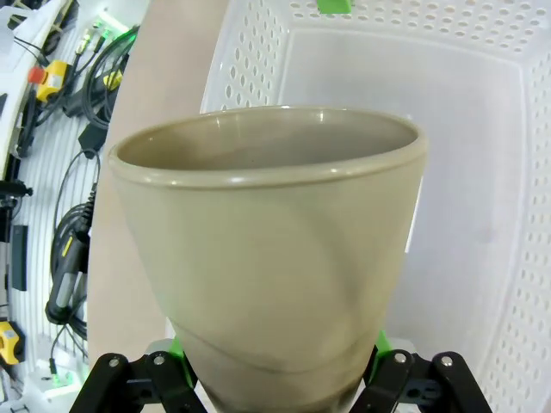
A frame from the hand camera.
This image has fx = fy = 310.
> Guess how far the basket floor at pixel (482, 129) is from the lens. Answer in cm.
18.7 cm
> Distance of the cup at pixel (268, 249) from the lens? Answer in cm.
5.5 cm
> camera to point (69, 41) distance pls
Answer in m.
0.590 m
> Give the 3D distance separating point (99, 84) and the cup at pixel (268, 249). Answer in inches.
23.2 in
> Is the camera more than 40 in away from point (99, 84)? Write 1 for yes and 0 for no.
0
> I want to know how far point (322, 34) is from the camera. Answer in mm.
229 mm
